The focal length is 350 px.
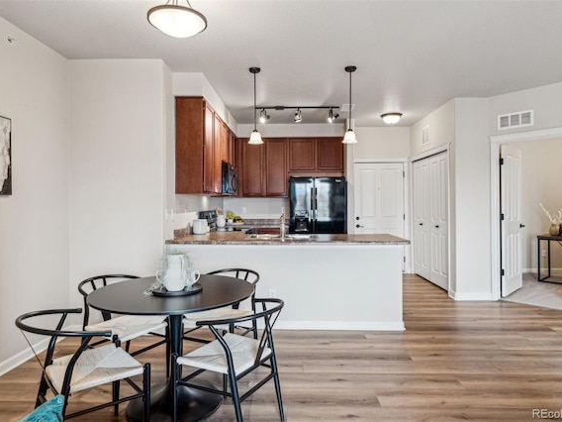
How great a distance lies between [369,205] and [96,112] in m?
4.51

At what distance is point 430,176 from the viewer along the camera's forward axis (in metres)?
5.42

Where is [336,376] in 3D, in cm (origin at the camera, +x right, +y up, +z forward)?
(40, -118, 251)

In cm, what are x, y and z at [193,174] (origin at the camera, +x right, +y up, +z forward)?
(-92, 38, 370)

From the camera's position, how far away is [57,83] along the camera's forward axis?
3.22 m

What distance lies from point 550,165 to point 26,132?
7474 mm

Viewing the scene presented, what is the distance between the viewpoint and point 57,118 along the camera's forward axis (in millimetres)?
3206

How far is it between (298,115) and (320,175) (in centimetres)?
154

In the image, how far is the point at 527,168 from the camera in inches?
243

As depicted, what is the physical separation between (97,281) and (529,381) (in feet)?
12.1

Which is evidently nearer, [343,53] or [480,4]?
[480,4]

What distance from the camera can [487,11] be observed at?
2551mm

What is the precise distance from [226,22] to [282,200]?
3738 mm

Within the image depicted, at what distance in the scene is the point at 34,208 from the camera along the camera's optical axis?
115 inches

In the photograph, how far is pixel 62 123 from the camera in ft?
10.7

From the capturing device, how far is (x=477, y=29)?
9.21ft

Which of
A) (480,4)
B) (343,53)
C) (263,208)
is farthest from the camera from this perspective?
(263,208)

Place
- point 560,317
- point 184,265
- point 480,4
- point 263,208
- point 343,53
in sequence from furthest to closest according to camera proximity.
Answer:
point 263,208 → point 560,317 → point 343,53 → point 480,4 → point 184,265

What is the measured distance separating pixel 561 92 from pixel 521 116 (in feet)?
1.41

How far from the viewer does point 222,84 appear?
4077mm

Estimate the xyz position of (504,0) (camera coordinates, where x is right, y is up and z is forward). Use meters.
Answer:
(1.54, 1.45, 2.43)

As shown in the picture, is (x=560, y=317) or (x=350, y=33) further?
(x=560, y=317)

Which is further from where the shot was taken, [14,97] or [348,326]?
[348,326]
